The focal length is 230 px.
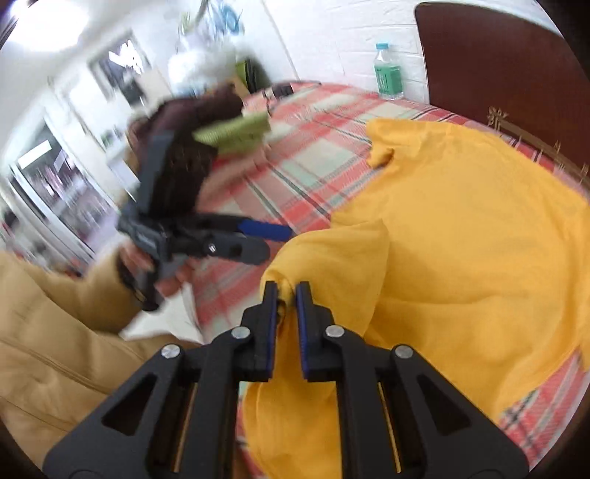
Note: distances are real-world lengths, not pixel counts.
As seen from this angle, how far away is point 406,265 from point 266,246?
0.136 meters

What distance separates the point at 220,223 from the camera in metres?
0.238

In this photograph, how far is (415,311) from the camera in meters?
0.161

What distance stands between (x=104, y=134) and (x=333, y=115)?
88.42 inches

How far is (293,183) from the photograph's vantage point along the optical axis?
35.6 centimetres

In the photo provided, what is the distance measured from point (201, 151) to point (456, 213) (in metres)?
0.289

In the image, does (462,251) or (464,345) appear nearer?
(464,345)

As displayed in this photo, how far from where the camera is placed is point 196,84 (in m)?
0.945

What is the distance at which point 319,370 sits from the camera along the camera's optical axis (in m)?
0.065

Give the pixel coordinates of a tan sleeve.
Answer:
(66,301)

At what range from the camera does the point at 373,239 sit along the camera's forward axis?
16.3 cm

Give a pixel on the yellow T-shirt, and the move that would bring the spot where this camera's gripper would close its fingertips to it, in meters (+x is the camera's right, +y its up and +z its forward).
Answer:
[460, 240], offset (0.177, 0.028, 0.052)

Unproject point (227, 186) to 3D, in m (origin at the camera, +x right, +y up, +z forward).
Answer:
(-0.113, 0.089, 0.425)

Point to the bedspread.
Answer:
[313, 158]

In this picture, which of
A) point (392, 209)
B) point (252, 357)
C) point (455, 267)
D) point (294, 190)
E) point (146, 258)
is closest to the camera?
point (252, 357)

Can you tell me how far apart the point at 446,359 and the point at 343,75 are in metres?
0.765

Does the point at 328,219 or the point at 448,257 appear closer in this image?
the point at 448,257

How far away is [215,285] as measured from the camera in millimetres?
283

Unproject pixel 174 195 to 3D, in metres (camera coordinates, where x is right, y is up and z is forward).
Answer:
(-0.110, 0.037, 0.203)

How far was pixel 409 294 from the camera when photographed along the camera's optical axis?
175 mm
